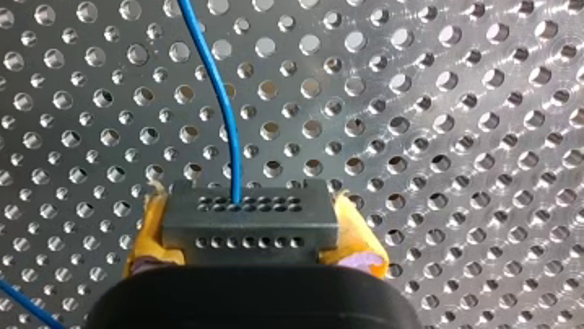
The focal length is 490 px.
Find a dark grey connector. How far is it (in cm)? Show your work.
Location: (249, 214)
Endpoints: (161, 223), (335, 221)
Span in pixels = sqrt((335 - 161)^2 + (223 - 221)^2) = 174 px
Actual span: about 4.1 cm
Depth = focal length * actual span / span in pixels = 490 * 4.1 / 174 = 11.5 cm
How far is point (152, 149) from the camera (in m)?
0.245
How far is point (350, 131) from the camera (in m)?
0.235
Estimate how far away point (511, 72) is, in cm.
21.9
